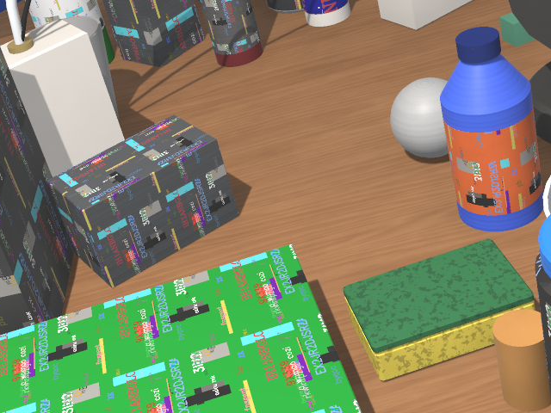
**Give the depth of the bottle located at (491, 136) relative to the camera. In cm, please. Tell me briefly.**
75.8 centimeters.

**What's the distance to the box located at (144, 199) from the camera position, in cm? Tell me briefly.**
Roughly 84.2 centimeters from the viewpoint.

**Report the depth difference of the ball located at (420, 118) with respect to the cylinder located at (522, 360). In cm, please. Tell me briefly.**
The ball located at (420, 118) is 24.1 centimeters farther back.

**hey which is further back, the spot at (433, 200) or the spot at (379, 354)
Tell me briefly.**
Looks like the spot at (433, 200).

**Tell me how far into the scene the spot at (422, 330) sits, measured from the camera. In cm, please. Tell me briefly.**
68.3 centimeters.

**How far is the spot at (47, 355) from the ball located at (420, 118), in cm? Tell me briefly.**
Looks like 35.4 centimeters.

